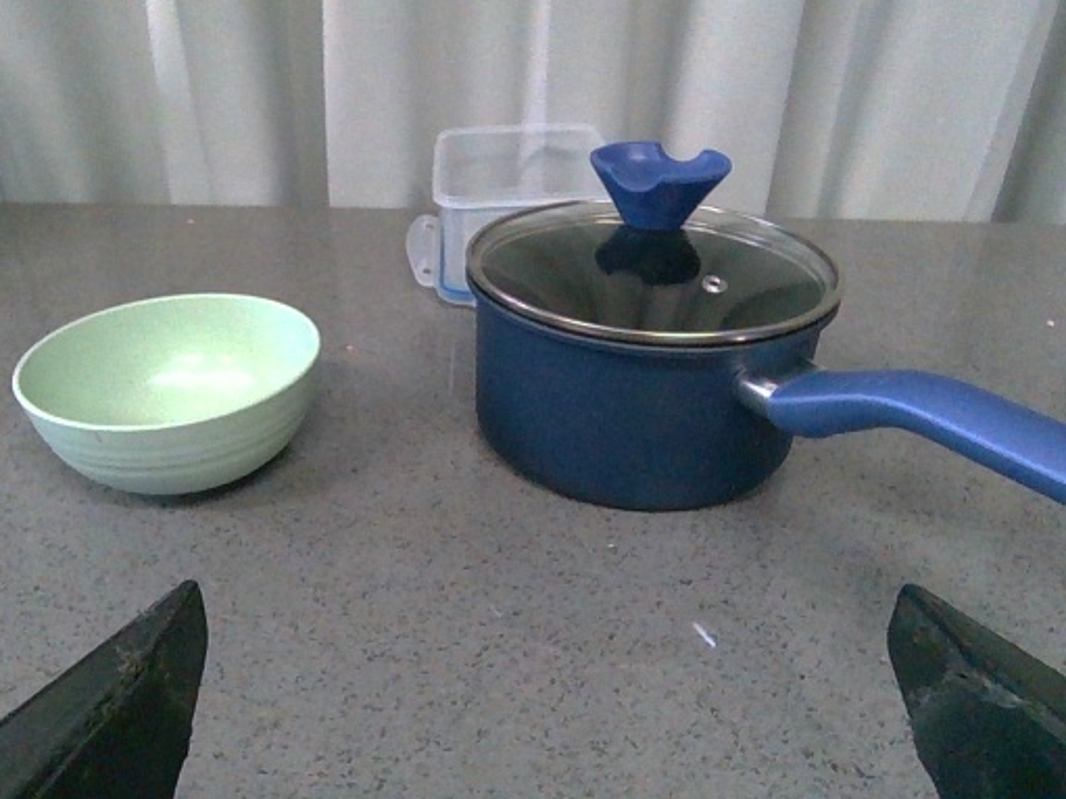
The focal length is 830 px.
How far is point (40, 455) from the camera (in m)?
0.408
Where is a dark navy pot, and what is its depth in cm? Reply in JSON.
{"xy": [656, 355], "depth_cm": 32.0}
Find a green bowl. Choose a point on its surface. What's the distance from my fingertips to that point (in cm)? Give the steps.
Where the fingertips would meet: pixel (529, 605), depth: about 10.0 cm
Green bowl: pixel (167, 389), depth: about 43.3 cm
Forward = object depth - fingertip depth = 43.3 - 10.0 = 33.3 cm
Right of the fingertips: about -16.3 cm
Down from the fingertips: about -3.8 cm
Distance = sqrt(forward^2 + right^2 + down^2) = sqrt(33.3^2 + (-16.3)^2 + (-3.8)^2) = 37.3 cm
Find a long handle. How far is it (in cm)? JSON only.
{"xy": [956, 432], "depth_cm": 25.9}
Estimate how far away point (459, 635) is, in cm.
30.6
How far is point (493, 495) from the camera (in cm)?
38.0
